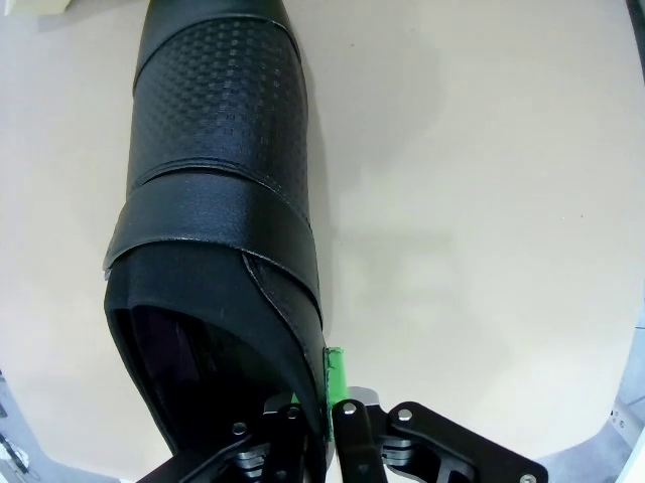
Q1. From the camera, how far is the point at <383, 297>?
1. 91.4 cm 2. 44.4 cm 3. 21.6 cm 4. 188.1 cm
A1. 3

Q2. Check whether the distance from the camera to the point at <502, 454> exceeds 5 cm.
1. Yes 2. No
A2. 1

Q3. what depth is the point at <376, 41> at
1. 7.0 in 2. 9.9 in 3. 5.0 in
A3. 1

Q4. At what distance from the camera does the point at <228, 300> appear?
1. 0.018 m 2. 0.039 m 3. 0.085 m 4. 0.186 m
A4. 3

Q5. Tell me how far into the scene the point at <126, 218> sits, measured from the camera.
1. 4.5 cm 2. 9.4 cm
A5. 2

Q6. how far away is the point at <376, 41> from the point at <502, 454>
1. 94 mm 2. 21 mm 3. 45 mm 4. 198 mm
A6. 4

